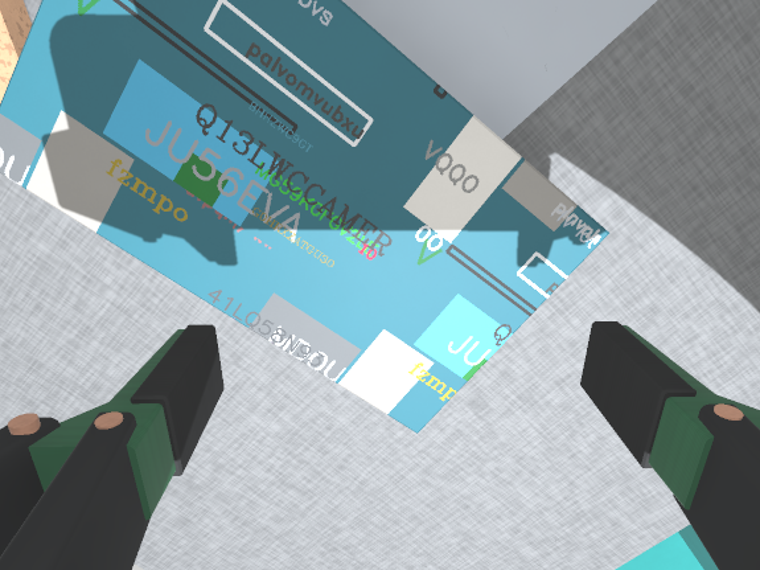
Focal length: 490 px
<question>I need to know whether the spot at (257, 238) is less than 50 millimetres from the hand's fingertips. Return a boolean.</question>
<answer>false</answer>
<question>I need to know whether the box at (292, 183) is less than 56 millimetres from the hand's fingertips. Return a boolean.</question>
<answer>false</answer>
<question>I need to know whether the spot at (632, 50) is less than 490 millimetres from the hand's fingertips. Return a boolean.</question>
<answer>true</answer>
